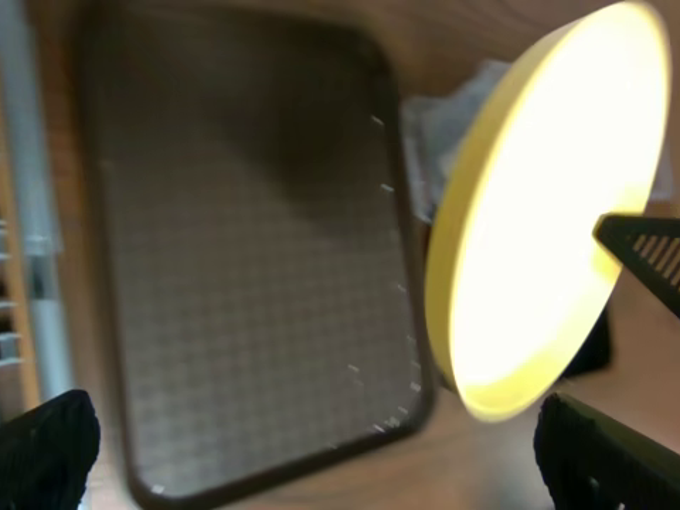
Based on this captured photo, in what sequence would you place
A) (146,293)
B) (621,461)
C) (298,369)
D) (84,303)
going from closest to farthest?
1. (621,461)
2. (84,303)
3. (146,293)
4. (298,369)

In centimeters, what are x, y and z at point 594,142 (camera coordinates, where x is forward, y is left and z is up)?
(24.4, -13.0, 5.8)

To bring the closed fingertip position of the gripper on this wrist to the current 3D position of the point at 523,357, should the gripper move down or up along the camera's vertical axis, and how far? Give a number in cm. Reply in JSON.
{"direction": "down", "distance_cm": 2.2}

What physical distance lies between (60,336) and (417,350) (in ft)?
1.10

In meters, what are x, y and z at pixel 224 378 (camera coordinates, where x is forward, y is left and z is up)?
(0.359, 0.092, -0.098)

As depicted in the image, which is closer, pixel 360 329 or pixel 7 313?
pixel 7 313

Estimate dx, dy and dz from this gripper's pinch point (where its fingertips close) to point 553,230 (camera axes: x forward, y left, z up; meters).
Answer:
(0.156, -0.120, 0.047)

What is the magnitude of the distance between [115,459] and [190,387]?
69 millimetres

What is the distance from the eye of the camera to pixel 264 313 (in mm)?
384

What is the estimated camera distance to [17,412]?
0.27 meters

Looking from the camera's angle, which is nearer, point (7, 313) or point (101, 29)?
point (7, 313)

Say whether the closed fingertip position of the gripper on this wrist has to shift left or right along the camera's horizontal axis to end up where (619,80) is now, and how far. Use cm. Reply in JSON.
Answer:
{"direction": "right", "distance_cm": 14.0}

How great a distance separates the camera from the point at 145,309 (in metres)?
0.33

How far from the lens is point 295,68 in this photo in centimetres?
42.9

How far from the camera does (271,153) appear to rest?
404 millimetres

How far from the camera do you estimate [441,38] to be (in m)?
0.55

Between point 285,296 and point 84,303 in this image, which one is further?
point 285,296

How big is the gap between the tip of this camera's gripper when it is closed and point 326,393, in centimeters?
32.5

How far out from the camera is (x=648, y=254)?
265 mm

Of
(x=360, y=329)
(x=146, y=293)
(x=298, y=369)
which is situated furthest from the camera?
(x=360, y=329)

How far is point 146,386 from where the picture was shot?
0.33m

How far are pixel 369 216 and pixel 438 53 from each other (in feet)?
0.76

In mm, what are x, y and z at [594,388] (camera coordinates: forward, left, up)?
(623, -333, -176)

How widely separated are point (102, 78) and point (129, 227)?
0.375 feet

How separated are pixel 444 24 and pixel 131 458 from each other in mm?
553

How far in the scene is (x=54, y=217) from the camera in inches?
11.96

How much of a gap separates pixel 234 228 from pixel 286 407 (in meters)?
0.16
